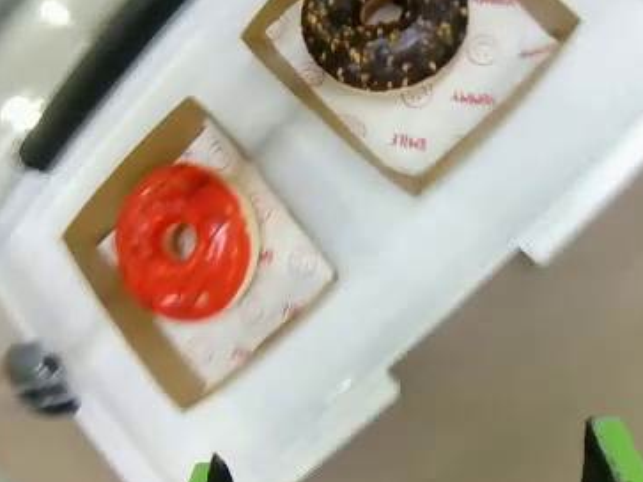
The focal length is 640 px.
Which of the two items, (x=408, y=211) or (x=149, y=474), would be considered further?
(x=149, y=474)

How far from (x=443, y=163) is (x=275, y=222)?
0.10m

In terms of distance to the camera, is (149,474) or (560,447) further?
(149,474)

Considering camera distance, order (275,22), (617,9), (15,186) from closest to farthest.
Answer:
(15,186)
(617,9)
(275,22)

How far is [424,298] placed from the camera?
0.35 meters

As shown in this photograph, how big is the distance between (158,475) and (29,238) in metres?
0.19

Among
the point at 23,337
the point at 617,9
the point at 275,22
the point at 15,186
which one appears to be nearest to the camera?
the point at 15,186

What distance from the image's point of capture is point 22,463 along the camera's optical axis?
0.45 metres

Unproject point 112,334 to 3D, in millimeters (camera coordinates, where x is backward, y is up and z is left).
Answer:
(-412, -61, 140)

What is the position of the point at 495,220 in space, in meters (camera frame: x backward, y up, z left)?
(-0.338, 0.011, -0.093)

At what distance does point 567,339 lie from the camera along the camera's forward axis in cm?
33.5

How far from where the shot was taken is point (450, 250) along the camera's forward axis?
0.35m

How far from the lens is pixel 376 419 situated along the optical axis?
368mm

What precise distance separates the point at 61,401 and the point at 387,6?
0.32m

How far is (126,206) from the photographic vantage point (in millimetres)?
374

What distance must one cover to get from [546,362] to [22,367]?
31.6 cm

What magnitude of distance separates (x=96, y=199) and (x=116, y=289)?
5.9 centimetres

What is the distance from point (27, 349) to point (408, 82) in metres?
0.28

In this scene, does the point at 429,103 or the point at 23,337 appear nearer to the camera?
the point at 429,103

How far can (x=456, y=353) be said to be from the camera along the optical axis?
35.4cm

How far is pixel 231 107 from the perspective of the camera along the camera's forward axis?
39.0 centimetres

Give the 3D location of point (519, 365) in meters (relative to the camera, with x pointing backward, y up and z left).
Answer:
(-0.343, -0.070, -0.111)

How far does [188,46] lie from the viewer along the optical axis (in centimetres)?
39.9
